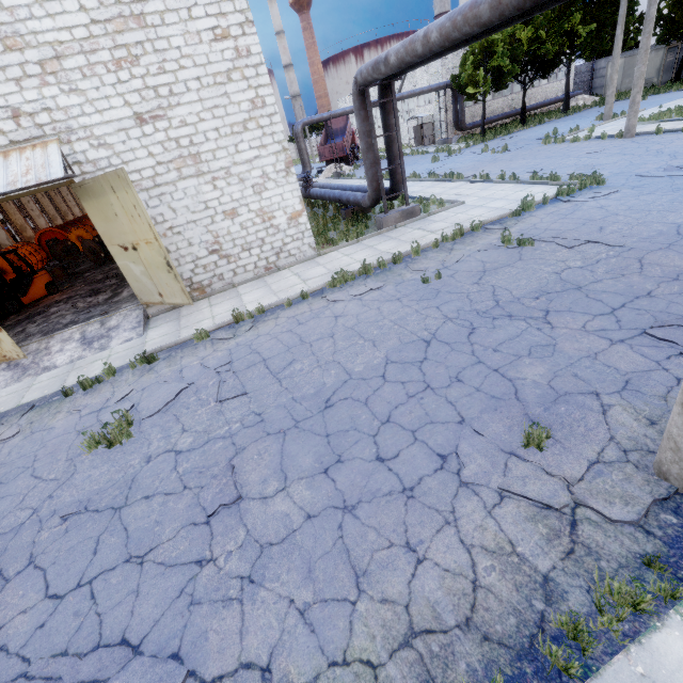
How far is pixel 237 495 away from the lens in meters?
4.59

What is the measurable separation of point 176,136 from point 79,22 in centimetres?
297

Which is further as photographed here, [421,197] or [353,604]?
[421,197]

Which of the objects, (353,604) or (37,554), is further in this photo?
(37,554)

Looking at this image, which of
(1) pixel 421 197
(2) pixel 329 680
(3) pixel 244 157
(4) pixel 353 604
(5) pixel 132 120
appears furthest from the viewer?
(1) pixel 421 197

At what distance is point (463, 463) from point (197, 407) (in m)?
4.87

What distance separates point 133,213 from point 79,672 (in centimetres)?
939

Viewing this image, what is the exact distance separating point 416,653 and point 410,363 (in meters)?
4.04

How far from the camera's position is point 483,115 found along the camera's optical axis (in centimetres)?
3120

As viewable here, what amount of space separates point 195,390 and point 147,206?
7.07m

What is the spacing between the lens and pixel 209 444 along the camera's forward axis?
561cm

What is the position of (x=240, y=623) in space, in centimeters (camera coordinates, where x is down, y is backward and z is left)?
(277, -335, 99)

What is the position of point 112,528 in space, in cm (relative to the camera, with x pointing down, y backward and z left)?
(255, -465, 312)

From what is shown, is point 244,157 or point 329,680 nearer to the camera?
point 329,680

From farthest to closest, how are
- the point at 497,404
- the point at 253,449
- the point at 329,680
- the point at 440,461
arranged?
the point at 253,449
the point at 497,404
the point at 440,461
the point at 329,680

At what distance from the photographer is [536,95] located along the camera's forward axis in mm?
39094

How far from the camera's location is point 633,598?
270cm

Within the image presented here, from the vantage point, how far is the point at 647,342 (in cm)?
525

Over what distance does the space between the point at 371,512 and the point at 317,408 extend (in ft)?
6.91

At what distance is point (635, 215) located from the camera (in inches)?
369

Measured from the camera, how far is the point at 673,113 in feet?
67.6

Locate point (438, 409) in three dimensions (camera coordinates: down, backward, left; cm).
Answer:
(101, -510, -144)

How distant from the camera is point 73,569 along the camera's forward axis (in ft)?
14.0
